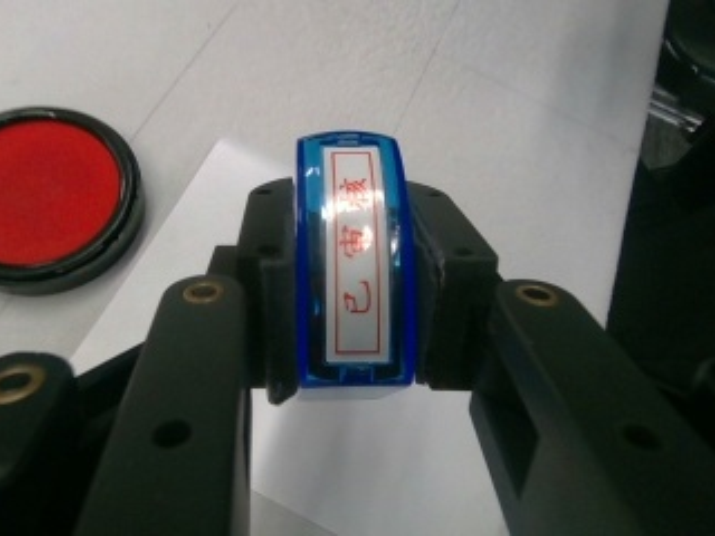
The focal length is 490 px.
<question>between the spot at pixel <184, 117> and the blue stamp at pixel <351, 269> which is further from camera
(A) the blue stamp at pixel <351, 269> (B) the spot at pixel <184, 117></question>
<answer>(B) the spot at pixel <184, 117></answer>
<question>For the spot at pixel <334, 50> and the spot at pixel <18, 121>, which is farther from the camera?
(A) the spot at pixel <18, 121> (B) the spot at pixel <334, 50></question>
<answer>(B) the spot at pixel <334, 50></answer>
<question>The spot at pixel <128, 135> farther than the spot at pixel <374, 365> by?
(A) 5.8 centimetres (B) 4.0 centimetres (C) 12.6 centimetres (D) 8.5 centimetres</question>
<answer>(D) 8.5 centimetres</answer>
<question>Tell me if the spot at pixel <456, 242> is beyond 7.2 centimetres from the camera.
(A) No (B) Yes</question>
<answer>(B) Yes</answer>
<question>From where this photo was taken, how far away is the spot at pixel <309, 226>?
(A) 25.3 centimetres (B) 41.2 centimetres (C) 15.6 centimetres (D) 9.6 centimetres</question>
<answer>(D) 9.6 centimetres</answer>
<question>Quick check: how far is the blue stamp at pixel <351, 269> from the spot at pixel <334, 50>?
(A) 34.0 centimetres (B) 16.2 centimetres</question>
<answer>(B) 16.2 centimetres</answer>
